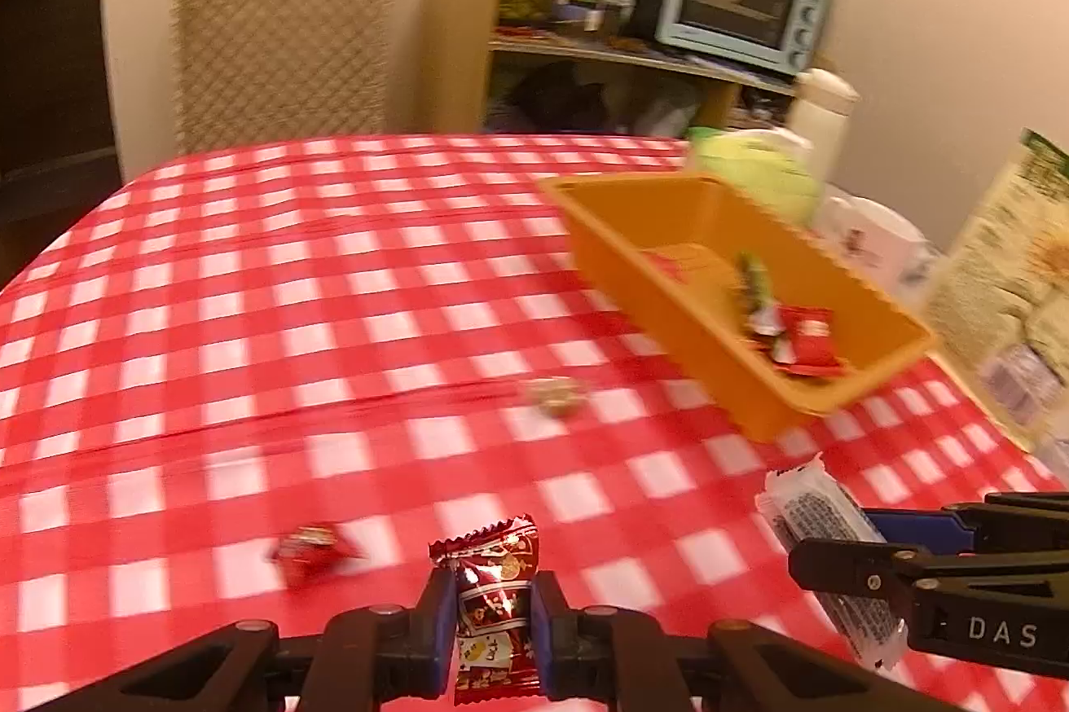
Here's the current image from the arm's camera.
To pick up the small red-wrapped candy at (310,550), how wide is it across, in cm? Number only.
2.2

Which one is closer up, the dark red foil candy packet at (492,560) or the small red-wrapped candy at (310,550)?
dark red foil candy packet

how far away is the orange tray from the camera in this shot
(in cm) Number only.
52.1

